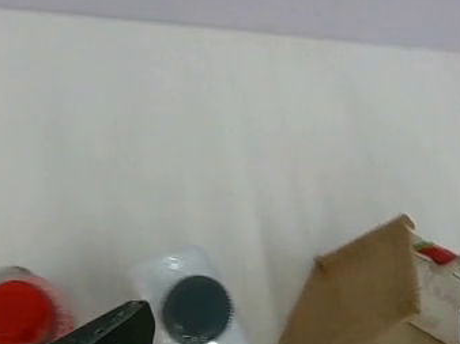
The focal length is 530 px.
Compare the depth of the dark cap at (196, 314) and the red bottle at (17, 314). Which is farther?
The dark cap.
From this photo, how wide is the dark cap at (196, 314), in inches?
1.5 in.
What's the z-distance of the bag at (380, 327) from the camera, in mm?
367 mm.
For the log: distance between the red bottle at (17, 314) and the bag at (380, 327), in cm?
22.9 cm.
